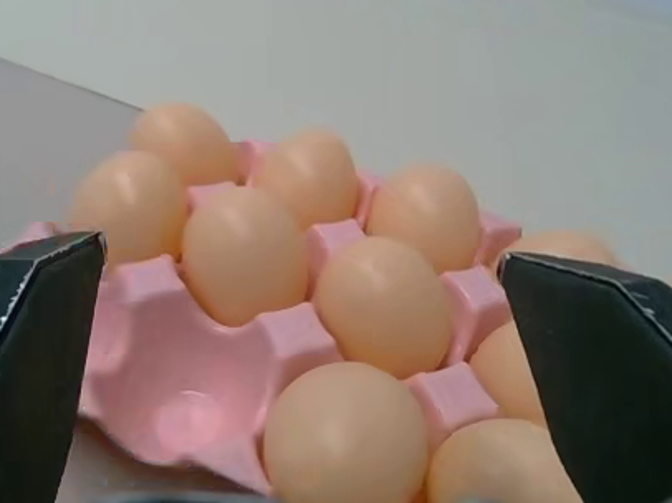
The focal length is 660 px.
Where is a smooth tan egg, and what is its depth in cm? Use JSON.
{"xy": [345, 437], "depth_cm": 14.4}
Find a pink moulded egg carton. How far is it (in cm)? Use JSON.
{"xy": [179, 386], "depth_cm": 18.6}
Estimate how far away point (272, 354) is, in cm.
17.5
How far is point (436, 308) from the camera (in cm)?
18.1
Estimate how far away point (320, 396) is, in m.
0.152
